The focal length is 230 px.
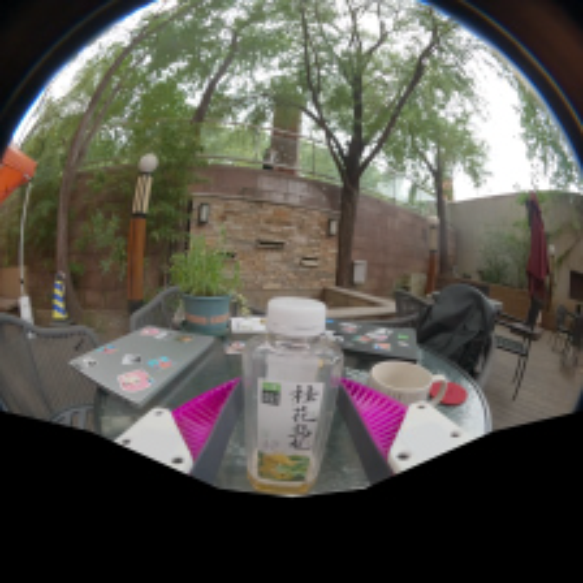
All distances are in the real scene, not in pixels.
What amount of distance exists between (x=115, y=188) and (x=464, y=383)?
350.4 cm

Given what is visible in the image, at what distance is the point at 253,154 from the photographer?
326.2cm

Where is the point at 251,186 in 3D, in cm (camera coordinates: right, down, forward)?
(-65.8, -164.0, 328.1)

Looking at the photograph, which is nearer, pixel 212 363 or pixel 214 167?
pixel 212 363

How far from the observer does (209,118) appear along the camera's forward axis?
9.264ft

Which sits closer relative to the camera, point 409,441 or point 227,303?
point 409,441

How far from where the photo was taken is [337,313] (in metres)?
1.80

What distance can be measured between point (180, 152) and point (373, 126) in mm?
3373

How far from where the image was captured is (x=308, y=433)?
130 millimetres

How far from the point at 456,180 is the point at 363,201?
2237mm

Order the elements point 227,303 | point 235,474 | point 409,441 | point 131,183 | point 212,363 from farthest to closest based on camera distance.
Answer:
1. point 131,183
2. point 227,303
3. point 212,363
4. point 235,474
5. point 409,441

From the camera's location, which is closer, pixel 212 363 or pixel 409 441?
pixel 409 441

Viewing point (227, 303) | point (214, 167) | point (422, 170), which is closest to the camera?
point (227, 303)

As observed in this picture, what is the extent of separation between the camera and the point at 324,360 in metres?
0.12

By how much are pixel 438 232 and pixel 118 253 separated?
5217 mm

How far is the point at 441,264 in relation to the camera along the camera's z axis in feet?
12.38

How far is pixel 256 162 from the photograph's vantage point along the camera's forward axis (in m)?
3.30

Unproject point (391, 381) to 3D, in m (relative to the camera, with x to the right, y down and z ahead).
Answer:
(0.149, 0.137, 0.300)

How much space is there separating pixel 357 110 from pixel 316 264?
3084mm

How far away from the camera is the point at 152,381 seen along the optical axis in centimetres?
30.0

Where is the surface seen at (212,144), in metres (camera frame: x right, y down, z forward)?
(-1.319, -2.379, 2.973)

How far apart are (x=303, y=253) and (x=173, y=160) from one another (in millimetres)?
2456

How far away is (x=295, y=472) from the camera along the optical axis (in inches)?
5.72
